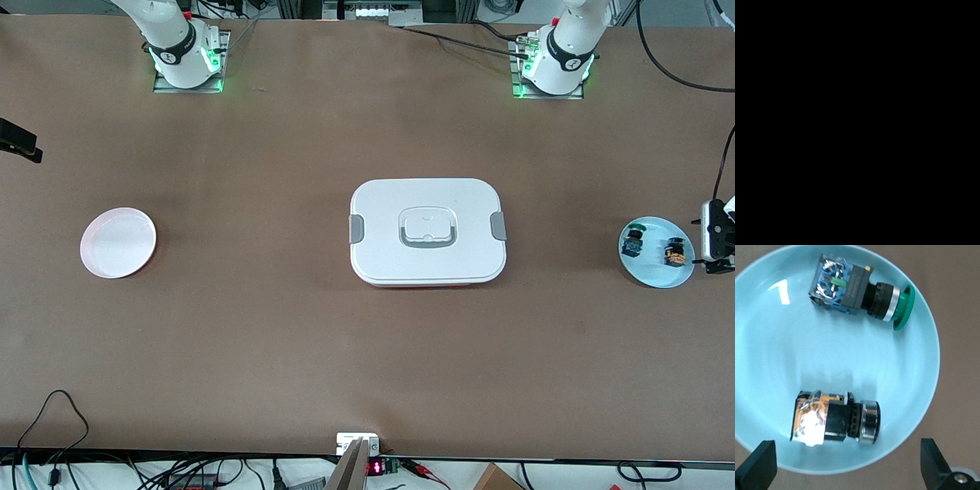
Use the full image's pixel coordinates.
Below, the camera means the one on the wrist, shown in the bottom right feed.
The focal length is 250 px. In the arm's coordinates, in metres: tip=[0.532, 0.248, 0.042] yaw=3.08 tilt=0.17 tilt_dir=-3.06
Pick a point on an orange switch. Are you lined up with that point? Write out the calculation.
Orange switch: at (837, 417)
Where the gripper would land: (846, 432)
Gap right in the image ~ -0.008 m
Gap up in the image ~ 0.012 m
Image right, in the arm's axes = (cos(yaw), sin(yaw)) = (cos(3.08), sin(3.08)) = (-0.998, 0.062)
Image up, in the arm's axes = (-sin(yaw), cos(yaw)) = (-0.062, -0.998)
Move = gap right * image right + gap up * image up = -0.008 * (-0.998, 0.062) + 0.012 * (-0.062, -0.998) = (0.007, -0.012) m
Target = tip + move = (0.532, 0.248) + (0.007, -0.012) = (0.539, 0.236) m
Distance to move = sqrt(0.007**2 + (-0.012)**2) = 0.014 m
Lined up (within 0.02 m)? 0.014 < 0.02, so yes
